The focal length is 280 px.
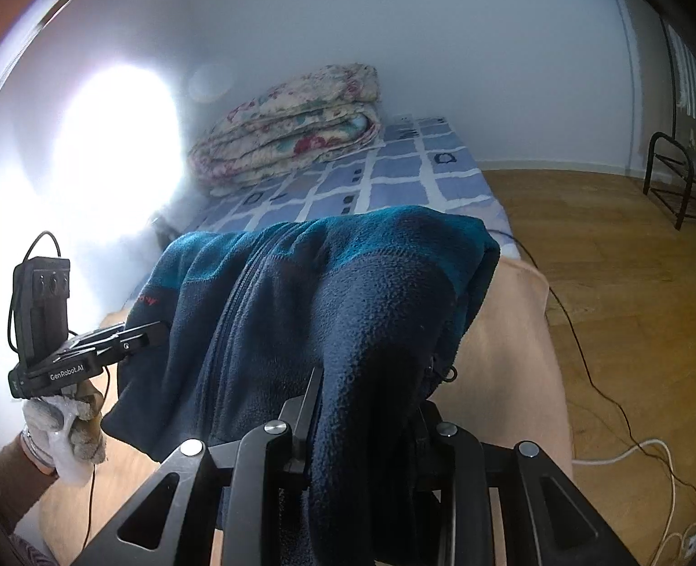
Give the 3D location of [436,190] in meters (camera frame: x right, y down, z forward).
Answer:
(0.175, -0.186, 0.519)

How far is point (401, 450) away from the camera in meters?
0.072

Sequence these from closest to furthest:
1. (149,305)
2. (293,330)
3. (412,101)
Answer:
(293,330), (149,305), (412,101)

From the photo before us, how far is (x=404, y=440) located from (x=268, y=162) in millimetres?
983

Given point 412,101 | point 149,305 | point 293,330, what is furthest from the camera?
point 412,101

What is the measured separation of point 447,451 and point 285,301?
0.101 meters

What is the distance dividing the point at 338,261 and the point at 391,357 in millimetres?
66

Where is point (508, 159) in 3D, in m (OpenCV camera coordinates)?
(0.841, -0.665, 1.208)

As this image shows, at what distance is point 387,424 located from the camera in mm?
74

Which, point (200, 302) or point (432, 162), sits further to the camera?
point (432, 162)

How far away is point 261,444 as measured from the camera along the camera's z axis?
0.213 ft

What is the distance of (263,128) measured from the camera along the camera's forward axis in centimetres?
82.0

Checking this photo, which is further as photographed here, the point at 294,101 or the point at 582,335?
the point at 294,101

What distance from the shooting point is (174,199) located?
951mm

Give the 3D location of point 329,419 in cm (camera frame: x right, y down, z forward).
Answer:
(-0.5, 3.8, 7.1)

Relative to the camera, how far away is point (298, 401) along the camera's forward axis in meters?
0.088

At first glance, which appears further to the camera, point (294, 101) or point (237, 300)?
point (294, 101)

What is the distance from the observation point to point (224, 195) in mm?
1007

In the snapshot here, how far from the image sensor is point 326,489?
0.059m

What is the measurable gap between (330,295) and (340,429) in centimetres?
6.7

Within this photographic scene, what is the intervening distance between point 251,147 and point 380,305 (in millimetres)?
974

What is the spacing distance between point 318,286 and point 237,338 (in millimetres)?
50

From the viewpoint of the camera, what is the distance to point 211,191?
1.015 metres
